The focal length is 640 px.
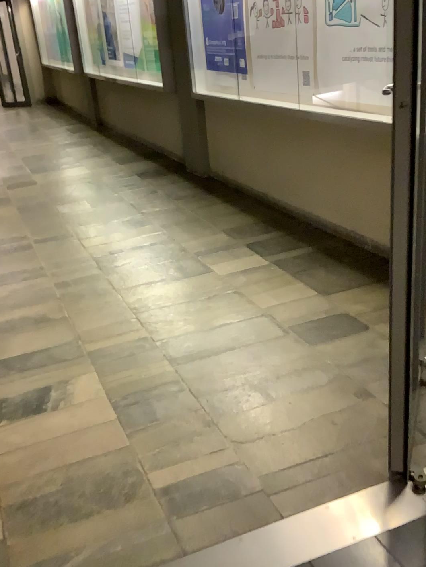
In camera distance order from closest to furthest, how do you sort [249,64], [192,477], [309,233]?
[192,477] < [309,233] < [249,64]

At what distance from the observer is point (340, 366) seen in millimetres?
2596

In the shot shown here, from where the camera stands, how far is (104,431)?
2324 millimetres

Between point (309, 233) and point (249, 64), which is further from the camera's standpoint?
point (249, 64)

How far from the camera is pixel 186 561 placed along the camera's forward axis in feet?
5.65

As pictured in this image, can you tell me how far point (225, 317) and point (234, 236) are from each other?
4.16ft

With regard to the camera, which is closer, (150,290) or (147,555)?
(147,555)

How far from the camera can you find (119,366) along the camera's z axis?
9.09 feet

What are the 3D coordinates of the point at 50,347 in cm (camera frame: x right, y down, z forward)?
(-76, 30, 299)

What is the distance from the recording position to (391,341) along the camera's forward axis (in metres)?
2.12

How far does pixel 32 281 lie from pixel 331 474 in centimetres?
239

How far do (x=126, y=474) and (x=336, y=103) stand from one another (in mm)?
2423

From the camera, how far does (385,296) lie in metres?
3.10

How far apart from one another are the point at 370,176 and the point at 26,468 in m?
2.40

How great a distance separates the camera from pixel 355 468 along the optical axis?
6.65 feet

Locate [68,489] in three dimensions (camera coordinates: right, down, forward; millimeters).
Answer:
(-462, 659, 2043)

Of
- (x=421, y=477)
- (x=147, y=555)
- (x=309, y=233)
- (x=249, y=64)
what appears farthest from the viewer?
(x=249, y=64)

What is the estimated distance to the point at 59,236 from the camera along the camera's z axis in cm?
459

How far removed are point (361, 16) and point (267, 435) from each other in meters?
2.22

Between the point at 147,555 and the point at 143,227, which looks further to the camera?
the point at 143,227

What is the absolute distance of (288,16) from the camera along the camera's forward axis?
3949 mm

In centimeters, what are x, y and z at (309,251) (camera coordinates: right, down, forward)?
(59, -20, 393)

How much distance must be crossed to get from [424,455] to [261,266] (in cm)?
191
